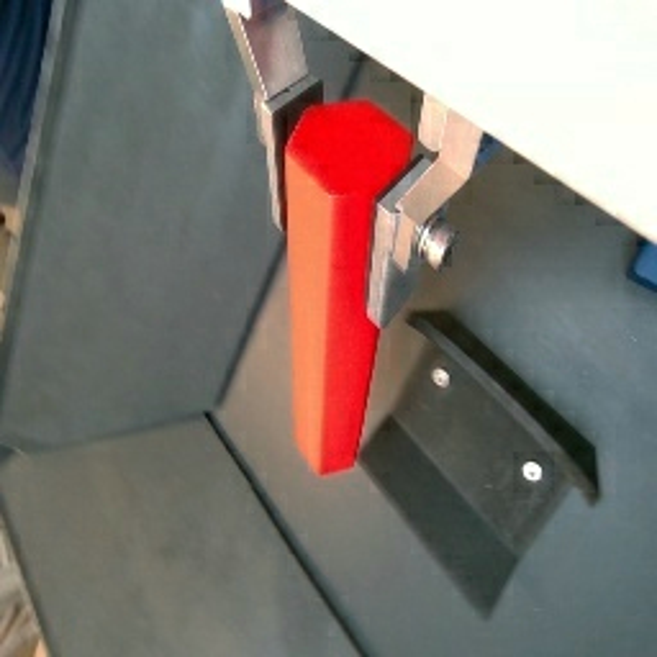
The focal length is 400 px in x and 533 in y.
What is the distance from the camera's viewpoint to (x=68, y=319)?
39.2 centimetres

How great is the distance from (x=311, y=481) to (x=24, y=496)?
0.309 metres

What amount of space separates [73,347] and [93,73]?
0.658 ft

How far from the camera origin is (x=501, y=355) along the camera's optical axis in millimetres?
285

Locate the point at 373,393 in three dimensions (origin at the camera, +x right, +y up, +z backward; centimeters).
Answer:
(4.5, -4.2, -34.1)

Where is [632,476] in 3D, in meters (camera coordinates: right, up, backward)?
(0.193, -0.069, -0.246)

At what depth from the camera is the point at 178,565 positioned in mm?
383

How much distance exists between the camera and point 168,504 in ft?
1.338

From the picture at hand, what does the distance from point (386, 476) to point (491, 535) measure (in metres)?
0.079

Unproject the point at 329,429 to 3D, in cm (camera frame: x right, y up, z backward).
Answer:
(0.5, -4.0, -20.8)

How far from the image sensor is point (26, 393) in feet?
1.369

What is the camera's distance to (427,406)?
30.8 centimetres

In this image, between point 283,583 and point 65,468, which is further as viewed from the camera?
point 65,468

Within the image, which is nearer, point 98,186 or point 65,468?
point 98,186

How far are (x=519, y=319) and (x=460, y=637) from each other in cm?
18.9

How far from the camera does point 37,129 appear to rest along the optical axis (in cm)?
34.3

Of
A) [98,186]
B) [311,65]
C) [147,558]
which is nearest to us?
[311,65]

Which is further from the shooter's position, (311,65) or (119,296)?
(119,296)

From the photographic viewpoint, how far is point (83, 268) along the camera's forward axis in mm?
375

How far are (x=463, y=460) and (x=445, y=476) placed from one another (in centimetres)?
1.7

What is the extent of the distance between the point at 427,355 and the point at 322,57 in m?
0.200

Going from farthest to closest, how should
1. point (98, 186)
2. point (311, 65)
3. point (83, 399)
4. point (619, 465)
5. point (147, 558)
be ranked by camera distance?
point (83, 399)
point (147, 558)
point (98, 186)
point (311, 65)
point (619, 465)

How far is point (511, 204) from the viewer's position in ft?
0.910
